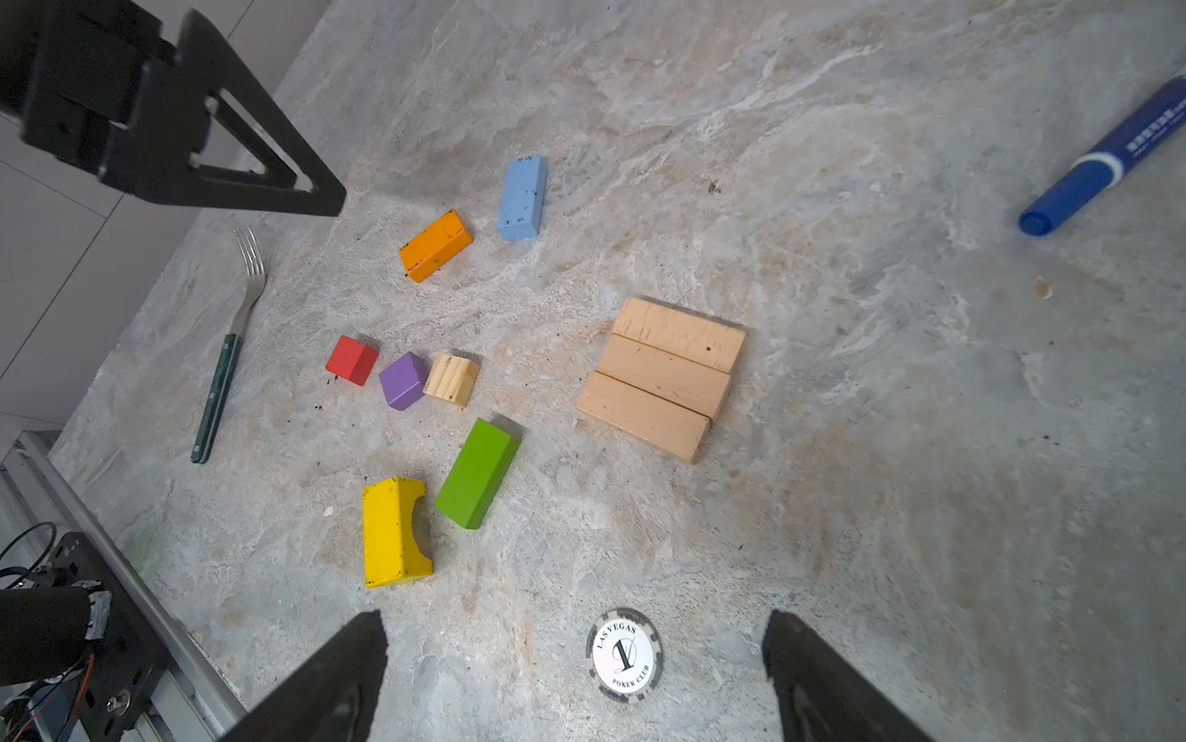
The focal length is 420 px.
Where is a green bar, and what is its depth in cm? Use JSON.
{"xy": [477, 472], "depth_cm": 26.3}
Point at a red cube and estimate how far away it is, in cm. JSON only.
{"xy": [351, 359], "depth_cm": 33.0}
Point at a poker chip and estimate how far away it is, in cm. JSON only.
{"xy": [622, 656], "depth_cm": 21.7}
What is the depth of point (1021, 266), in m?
0.210
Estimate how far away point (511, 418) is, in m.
0.284
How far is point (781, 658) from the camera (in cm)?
8.5
